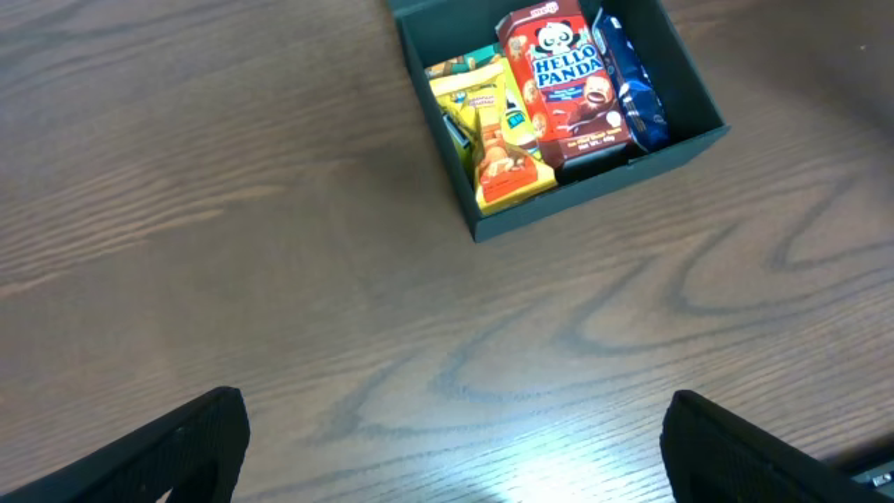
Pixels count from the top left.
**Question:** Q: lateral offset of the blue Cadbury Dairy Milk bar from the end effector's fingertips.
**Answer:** Right by 159 mm.

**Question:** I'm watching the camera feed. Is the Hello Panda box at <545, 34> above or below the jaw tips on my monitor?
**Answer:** Above.

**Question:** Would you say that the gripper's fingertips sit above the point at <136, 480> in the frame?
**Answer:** Yes.

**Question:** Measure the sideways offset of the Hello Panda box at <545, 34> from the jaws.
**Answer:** Right by 80 mm.

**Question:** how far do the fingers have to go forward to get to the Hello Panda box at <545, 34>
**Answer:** Approx. 355 mm.

